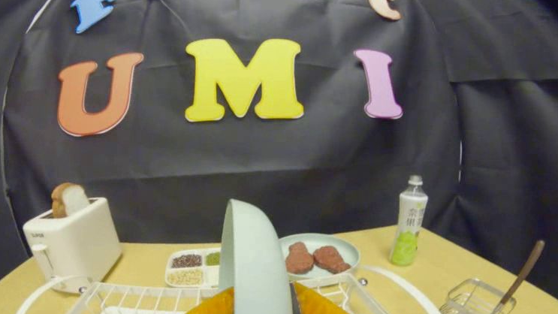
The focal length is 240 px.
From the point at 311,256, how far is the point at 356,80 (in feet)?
2.183

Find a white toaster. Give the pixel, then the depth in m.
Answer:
[73,244], 0.270 m

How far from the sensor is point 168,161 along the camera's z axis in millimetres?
638

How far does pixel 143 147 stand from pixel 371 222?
0.800m

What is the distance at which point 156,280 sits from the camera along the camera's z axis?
37.3 cm

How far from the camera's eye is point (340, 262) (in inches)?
17.77

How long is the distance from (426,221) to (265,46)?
38.49 inches

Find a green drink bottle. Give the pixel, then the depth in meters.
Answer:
(408,223), 0.433 meters

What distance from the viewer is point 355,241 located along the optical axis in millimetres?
599

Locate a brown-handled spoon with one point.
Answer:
(520, 276)

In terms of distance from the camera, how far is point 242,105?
0.699m

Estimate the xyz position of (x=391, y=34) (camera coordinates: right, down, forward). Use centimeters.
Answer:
(47.7, -61.7, 81.6)

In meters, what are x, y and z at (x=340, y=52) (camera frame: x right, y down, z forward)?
(0.221, -0.440, 0.776)

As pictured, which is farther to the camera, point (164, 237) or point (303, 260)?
point (164, 237)

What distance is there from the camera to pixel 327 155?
75.2 centimetres

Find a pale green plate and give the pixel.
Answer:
(254,297)

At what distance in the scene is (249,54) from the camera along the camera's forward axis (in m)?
0.701

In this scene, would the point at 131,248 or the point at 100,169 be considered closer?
the point at 131,248

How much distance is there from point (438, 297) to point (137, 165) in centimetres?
81.6

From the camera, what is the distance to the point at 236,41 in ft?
2.251

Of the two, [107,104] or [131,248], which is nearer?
[131,248]
